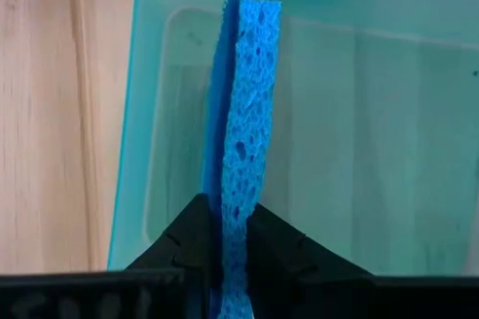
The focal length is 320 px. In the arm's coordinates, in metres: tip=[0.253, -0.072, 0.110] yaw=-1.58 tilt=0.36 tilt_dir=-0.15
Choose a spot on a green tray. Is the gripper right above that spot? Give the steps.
Green tray: pixel (391, 152)
Spot straight below the gripper: (206, 183)
Offset right in the picture ≈ 0.131 m
Offset up in the picture ≈ 0.020 m
Picture right, in the arm's axes = (cos(yaw), sin(yaw)) = (cos(-1.58), sin(-1.58)) = (-0.009, -1.000)
Picture up, in the arm's axes = (-sin(yaw), cos(yaw)) = (1.000, -0.009)
Move = offset right × picture right + offset up × picture up = 0.131 × (-0.009, -1.000) + 0.020 × (1.000, -0.009) = (0.019, -0.131) m
New position = tip + move = (0.253, -0.072) + (0.019, -0.131) = (0.272, -0.203) m
Distance to move = √(0.019² + (-0.131)²) = 0.132 m
Lined up (within 0.02 m)? 0.132 ≥ 0.02, so no
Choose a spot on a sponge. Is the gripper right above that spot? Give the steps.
Sponge: pixel (244, 123)
Spot straight below the gripper: (206, 183)
Offset right in the picture ≈ 0.002 m
Offset up in the picture ≈ 0.028 m
Picture right, in the arm's axes = (cos(yaw), sin(yaw)) = (cos(-1.58), sin(-1.58)) = (-0.009, -1.000)
Picture up, in the arm's axes = (-sin(yaw), cos(yaw)) = (1.000, -0.009)
Move = offset right × picture right + offset up × picture up = 0.002 × (-0.009, -1.000) + 0.028 × (1.000, -0.009) = (0.028, -0.002) m
New position = tip + move = (0.253, -0.072) + (0.028, -0.002) = (0.281, -0.074) m
Distance to move = √(0.028² + (-0.002)²) = 0.028 m
Lined up (within 0.02 m)? 0.028 ≥ 0.02, so no
